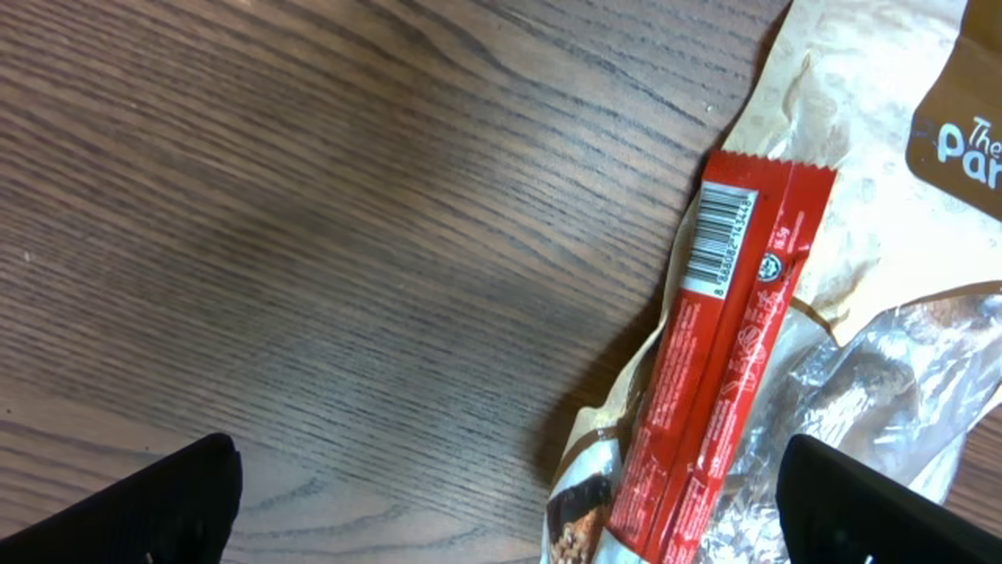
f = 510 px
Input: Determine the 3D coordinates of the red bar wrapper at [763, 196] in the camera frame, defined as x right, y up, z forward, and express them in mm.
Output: (74, 25, 144)
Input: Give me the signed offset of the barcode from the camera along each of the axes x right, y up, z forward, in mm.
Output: (65, 24, 149)
